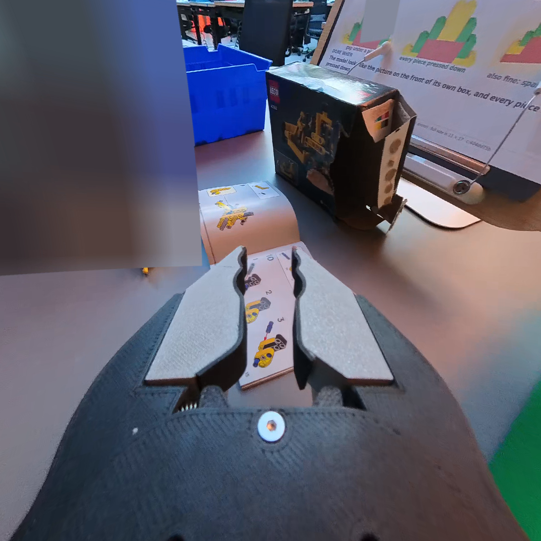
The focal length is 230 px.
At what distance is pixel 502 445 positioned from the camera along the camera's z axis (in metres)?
0.139

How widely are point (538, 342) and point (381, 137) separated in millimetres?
209

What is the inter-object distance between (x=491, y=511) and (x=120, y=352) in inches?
3.66

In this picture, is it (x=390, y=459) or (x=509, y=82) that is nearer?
(x=390, y=459)

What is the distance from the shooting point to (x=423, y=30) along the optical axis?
0.218 metres

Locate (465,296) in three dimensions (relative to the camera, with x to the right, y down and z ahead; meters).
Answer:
(0.178, 0.024, 0.207)

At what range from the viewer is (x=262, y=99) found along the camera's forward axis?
400 millimetres

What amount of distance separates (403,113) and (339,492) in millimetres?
237

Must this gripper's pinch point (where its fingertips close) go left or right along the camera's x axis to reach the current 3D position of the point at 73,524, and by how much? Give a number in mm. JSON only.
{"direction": "left", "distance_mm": 32}

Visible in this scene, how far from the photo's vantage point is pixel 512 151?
181 millimetres

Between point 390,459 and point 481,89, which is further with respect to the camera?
point 481,89

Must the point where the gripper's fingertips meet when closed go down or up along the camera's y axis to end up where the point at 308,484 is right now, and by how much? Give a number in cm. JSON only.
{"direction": "down", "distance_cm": 5.3}

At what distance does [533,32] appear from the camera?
0.169 metres

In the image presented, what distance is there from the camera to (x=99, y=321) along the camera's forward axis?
0.634 feet

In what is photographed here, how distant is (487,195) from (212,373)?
0.841 ft

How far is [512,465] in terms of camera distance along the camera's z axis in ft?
0.428

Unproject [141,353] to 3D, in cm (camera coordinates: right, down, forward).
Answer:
(-4.0, 2.5, 7.0)

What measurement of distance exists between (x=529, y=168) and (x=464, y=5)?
154mm

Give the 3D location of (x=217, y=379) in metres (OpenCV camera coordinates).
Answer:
(-0.016, 0.032, 0.068)

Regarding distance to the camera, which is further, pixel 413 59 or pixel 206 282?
pixel 413 59

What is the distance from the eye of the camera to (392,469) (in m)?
0.044

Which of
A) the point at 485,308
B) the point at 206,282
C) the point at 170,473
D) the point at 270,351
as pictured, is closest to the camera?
the point at 170,473

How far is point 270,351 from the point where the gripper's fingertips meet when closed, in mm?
80

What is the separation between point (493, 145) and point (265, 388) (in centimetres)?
26.7

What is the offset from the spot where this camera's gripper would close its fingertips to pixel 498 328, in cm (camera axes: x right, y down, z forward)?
(18.9, 6.2, 3.5)

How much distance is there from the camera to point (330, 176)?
24.2 centimetres

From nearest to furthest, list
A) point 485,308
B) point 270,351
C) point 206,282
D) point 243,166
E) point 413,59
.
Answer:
point 206,282
point 270,351
point 485,308
point 413,59
point 243,166
